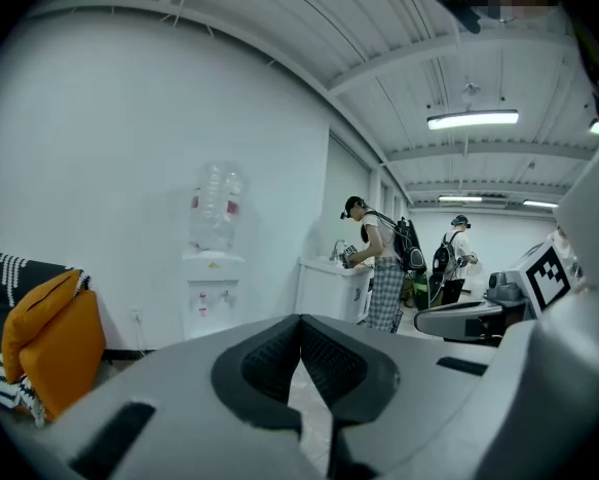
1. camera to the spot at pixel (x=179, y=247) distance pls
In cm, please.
84.2 centimetres.
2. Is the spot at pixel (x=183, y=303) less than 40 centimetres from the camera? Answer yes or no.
No.
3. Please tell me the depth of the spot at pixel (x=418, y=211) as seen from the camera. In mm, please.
4333 millimetres.
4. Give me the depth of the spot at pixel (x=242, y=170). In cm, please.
80.2 centimetres.
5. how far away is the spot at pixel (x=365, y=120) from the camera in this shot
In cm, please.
202.0 centimetres.
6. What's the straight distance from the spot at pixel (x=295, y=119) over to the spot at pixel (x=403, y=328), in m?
2.834 metres.
